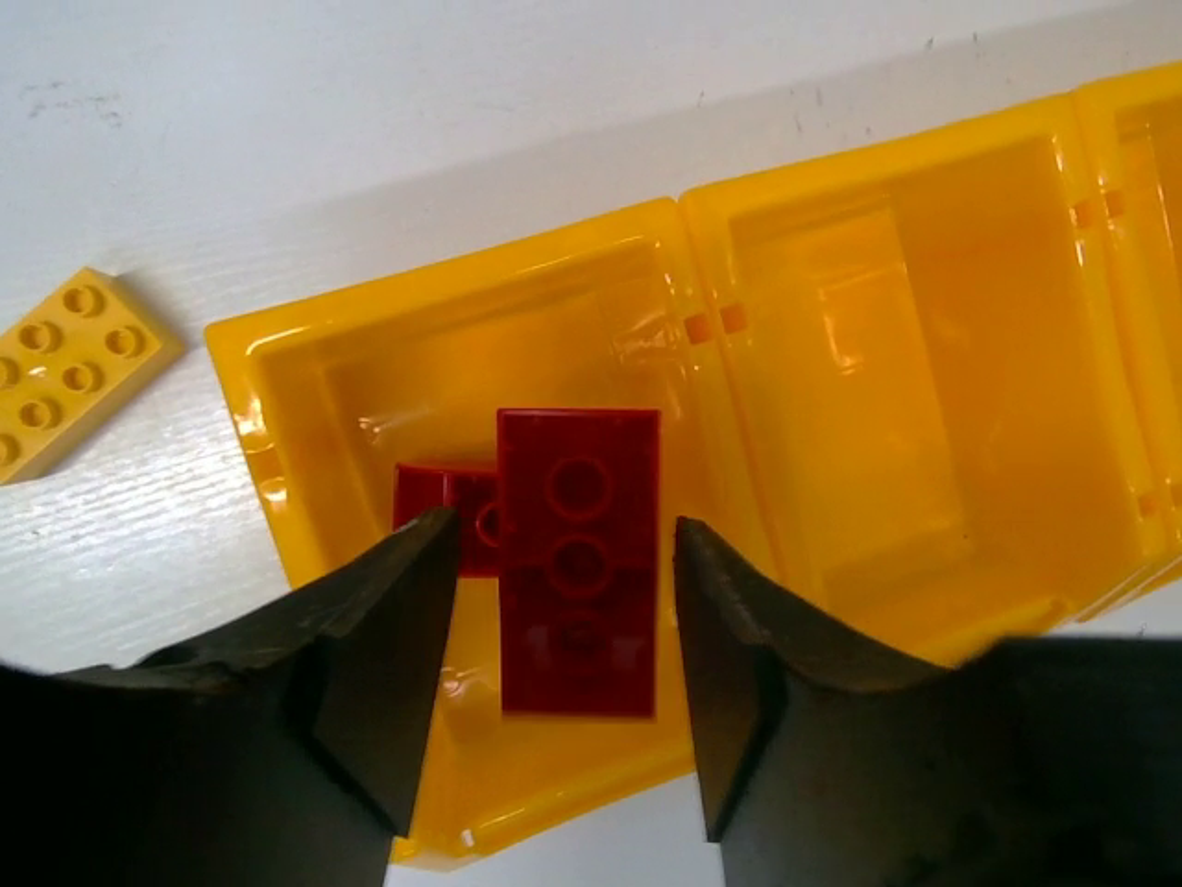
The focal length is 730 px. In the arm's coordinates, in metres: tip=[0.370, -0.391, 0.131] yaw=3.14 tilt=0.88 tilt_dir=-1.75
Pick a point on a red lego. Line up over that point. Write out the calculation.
Red lego: at (580, 601)
Spot straight below the gripper: (555, 526)
Offset right in the picture ≈ 0.006 m
Offset up in the picture ≈ -0.017 m
Picture right, in the arm's axes = (cos(yaw), sin(yaw)) = (cos(3.14), sin(3.14)) = (-1.000, 0.002)
Picture up, in the arm's axes = (-sin(yaw), cos(yaw)) = (-0.002, -1.000)
Move = offset right × picture right + offset up × picture up = 0.006 × (-1.000, 0.002) + (-0.017) × (-0.002, -1.000) = (-0.006, 0.017) m
New position = tip + move = (0.370, -0.391) + (-0.006, 0.017) = (0.364, -0.374) m
Length of the move = √((-0.006)² + 0.017²) = 0.018 m
Lined up to begin with (within 0.02 m)? 0.018 < 0.02, so yes
